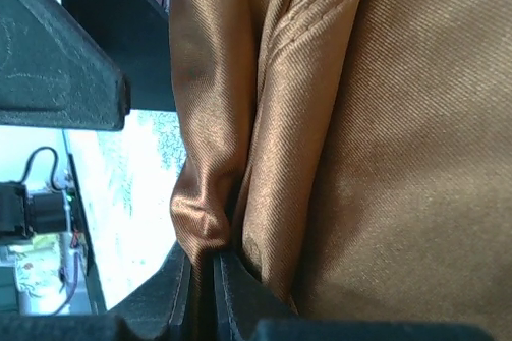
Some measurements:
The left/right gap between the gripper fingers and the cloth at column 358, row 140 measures 0.037 metres to the right.
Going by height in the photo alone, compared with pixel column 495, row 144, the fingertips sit lower.
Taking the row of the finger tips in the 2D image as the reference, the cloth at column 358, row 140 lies above it.
